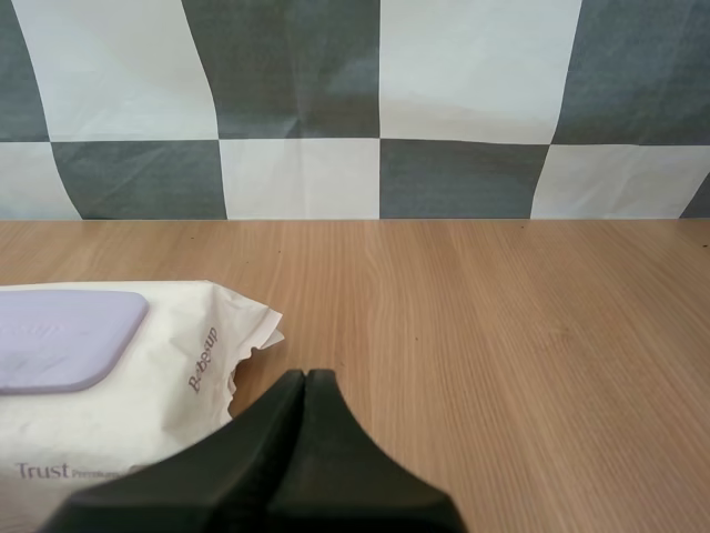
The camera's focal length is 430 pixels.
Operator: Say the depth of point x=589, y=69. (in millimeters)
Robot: 352mm.
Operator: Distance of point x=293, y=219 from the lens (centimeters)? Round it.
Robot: 44cm.
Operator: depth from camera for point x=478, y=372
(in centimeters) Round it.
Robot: 27cm.
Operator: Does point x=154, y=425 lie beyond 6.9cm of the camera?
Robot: Yes.
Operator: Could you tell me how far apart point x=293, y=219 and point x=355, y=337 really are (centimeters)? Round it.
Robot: 18cm.
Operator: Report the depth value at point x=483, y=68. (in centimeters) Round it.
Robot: 36cm.
